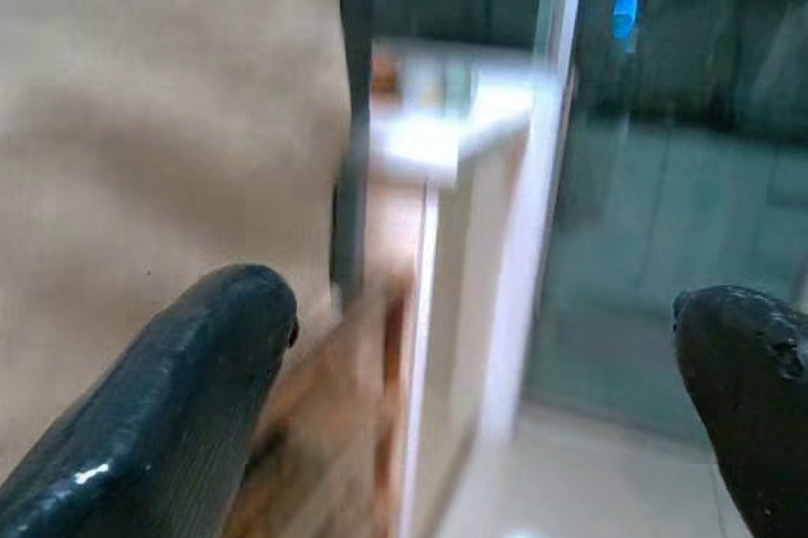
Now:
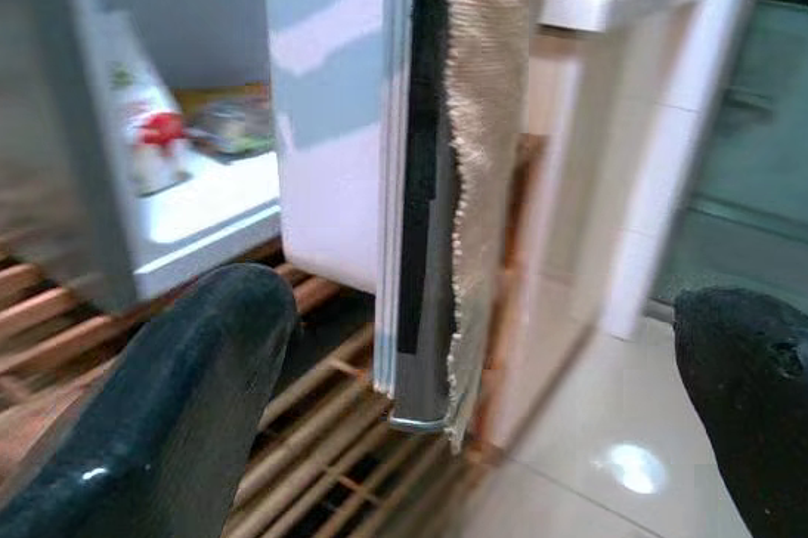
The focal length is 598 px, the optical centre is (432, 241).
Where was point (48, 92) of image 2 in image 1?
out of view
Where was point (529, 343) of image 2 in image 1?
[419, 467]
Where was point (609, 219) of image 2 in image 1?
[476, 331]
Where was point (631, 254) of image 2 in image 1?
[498, 359]
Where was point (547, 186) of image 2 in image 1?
[421, 315]
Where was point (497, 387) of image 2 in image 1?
[392, 520]
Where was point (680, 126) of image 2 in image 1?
[525, 238]
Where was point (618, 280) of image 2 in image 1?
[489, 385]
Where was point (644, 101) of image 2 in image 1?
[494, 221]
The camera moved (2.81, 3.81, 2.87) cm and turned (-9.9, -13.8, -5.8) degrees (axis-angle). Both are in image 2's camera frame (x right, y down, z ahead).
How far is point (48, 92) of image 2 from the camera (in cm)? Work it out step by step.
In image 1: out of view, so can't triangulate
Depth: about 27.2 cm
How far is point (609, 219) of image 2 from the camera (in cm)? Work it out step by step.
In image 1: (476, 331)
Lens distortion: small
With the camera's turn undone = (476, 331) rotated by (9.9, 13.8, 5.8) degrees = (620, 240)
Parallax in y = 240 - 219 = 21 px
Pixels from centre = 240 - 241 = -1 px
Depth = (focal length * move down - pixels from centre * move ahead) / parallax = (598 * 3.81 - (-1) * 2.87) / 21 = (2278.38 - (-2.87)) / 21 = 2281.25 / 21 = 108.6 cm
